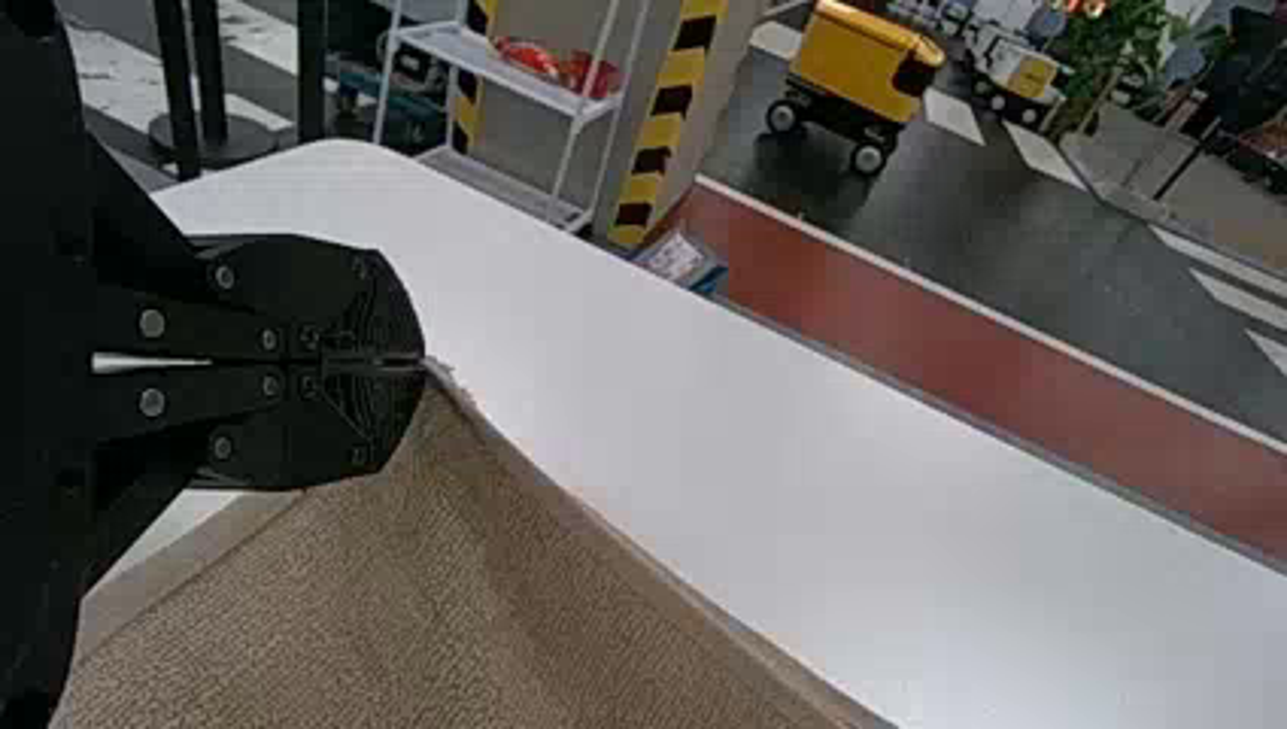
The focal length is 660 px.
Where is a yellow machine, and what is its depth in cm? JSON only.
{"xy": [863, 68], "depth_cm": 345.8}
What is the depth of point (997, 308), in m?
2.852
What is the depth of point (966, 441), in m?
0.414
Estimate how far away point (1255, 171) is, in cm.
850.8
